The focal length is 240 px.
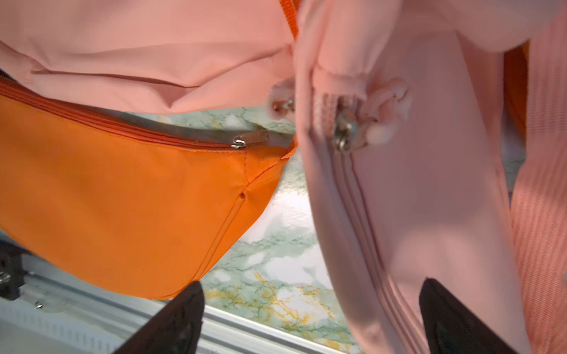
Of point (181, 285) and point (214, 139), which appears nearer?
point (214, 139)

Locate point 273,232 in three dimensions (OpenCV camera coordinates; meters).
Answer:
(-0.008, 0.048, 0.226)

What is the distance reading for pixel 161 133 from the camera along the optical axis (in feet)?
0.661

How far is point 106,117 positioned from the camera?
207mm

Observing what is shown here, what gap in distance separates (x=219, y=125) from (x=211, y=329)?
213mm

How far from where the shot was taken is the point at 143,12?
0.515ft

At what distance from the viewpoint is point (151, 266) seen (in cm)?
23.2

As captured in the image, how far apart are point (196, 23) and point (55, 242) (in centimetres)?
22.7

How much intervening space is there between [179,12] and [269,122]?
89mm

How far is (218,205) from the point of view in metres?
0.203

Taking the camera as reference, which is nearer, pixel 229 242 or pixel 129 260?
pixel 229 242

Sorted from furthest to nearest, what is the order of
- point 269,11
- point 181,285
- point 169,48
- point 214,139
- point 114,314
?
point 114,314 → point 181,285 → point 214,139 → point 169,48 → point 269,11

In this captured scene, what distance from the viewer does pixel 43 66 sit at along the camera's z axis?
0.628ft

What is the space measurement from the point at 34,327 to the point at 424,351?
45.1 cm

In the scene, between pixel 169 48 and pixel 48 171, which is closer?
pixel 169 48

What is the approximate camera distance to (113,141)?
0.682 ft

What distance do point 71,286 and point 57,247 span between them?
0.311 feet

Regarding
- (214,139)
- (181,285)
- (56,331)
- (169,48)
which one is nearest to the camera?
(169,48)

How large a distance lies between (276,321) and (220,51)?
0.800 feet

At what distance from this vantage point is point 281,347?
0.264 metres

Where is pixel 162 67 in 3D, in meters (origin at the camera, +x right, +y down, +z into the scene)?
(-0.087, -0.076, 0.176)

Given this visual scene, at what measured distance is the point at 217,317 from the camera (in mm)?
275

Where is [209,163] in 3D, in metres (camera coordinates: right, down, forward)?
(-0.058, -0.011, 0.193)
